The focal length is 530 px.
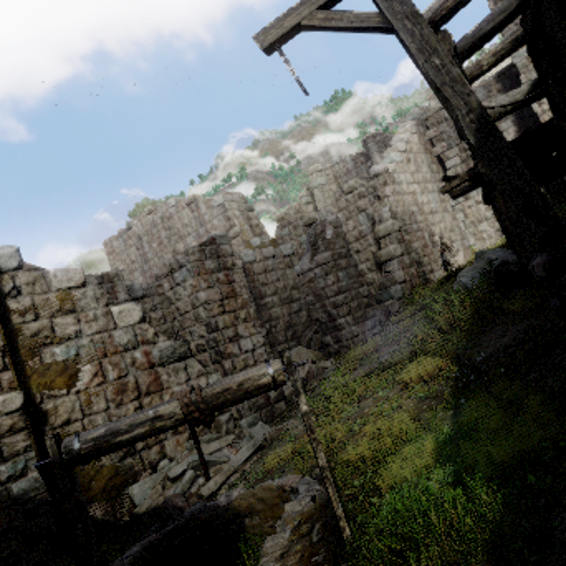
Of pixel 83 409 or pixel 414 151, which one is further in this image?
pixel 414 151

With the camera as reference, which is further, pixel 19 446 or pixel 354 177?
pixel 354 177

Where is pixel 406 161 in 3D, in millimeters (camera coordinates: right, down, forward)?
(5266, -5196, 21794)

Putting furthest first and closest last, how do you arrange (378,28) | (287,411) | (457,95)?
1. (287,411)
2. (378,28)
3. (457,95)

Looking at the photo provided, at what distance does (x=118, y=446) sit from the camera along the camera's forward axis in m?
4.88

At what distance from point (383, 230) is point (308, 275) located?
4.72m

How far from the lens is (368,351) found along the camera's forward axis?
1290cm

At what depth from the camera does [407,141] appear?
885 inches

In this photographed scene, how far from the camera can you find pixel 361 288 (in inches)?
636

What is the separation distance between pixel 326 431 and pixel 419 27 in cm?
589

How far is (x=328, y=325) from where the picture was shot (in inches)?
628

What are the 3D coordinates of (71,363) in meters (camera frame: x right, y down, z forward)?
(-3.75, 1.41, 10.20)

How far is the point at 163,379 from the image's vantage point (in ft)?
37.2

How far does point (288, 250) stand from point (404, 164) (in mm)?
6098

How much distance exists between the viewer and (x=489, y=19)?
10.2 metres

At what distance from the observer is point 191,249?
40.8 feet

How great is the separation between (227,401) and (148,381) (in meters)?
6.58

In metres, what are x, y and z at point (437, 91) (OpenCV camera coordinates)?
(1.49, -1.84, 4.85)

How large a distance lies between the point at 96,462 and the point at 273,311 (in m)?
11.5

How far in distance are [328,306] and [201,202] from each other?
46.8ft

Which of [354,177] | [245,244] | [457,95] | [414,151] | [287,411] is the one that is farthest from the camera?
[354,177]

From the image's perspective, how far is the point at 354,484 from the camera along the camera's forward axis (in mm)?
5910

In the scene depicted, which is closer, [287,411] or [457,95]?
[457,95]
